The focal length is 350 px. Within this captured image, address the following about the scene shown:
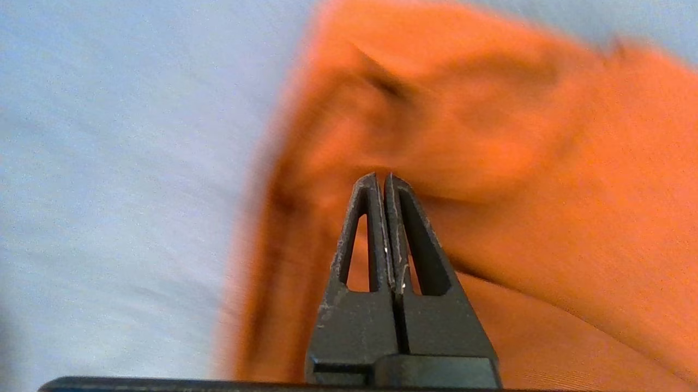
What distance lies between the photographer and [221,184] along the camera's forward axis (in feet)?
0.734

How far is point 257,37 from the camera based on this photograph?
0.233 m

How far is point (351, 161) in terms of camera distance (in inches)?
7.27

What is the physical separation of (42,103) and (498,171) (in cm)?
28.9

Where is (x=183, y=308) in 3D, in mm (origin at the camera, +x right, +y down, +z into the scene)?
(-105, 70, 217)

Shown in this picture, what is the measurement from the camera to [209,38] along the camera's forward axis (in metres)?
0.234

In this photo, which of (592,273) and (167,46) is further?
(167,46)

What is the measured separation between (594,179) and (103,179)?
0.290 meters

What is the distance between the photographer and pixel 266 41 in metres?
0.233

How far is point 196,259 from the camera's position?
21.9cm

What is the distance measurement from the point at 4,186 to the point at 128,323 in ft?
0.401

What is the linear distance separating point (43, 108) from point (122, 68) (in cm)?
5.8

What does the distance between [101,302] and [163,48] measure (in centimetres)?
17.1

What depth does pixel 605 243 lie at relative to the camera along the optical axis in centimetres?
17.3

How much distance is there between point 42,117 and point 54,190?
0.164ft

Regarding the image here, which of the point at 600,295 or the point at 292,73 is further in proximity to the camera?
the point at 292,73

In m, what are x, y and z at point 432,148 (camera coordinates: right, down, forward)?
(0.041, -0.024, 0.177)

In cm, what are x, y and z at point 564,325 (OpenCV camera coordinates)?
(10.6, 6.5, 17.2)

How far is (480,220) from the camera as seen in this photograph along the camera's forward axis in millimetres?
183

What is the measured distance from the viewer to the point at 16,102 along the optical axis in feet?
0.752
